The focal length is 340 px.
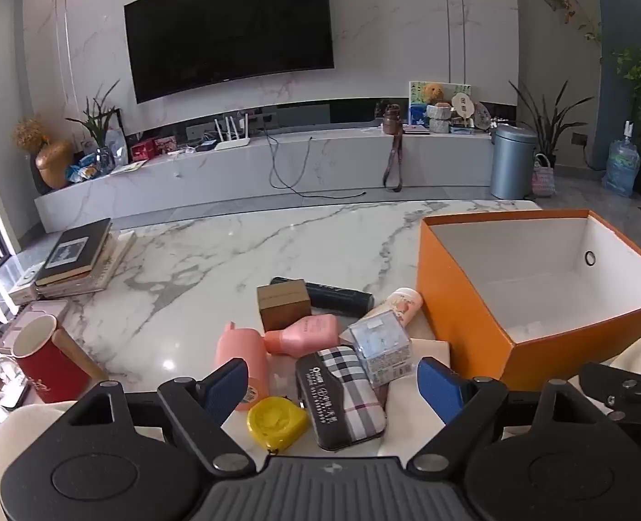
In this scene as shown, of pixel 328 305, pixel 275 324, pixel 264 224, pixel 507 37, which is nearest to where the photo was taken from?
pixel 275 324

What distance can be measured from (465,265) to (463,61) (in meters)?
1.85

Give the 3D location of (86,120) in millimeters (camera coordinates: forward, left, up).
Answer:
(1763, 1587, 970)

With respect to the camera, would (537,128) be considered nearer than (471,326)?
No

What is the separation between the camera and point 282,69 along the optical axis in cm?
166.1

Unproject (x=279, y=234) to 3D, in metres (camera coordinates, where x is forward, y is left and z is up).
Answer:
(0.627, 0.075, 0.048)

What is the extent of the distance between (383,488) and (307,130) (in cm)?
202.5

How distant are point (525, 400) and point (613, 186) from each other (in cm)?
277.9

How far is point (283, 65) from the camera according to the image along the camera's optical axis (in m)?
1.65

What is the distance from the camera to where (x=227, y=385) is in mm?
116

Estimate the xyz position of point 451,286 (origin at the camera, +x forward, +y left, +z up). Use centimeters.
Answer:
(31.4, -12.7, -2.5)

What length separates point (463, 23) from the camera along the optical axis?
153.1cm

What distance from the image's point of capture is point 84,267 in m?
0.51

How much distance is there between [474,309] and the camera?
0.27 meters

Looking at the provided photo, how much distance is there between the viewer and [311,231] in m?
0.62

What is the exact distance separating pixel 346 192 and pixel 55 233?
213.6 cm

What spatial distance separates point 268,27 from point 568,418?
1986 mm

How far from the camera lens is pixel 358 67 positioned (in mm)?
1726

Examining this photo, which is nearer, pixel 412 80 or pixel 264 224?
pixel 264 224

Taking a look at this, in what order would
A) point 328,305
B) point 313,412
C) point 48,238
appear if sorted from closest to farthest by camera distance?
1. point 313,412
2. point 328,305
3. point 48,238

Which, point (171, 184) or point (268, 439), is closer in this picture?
point (268, 439)

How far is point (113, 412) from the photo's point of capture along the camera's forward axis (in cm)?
7.1

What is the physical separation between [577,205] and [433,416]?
203.2 cm
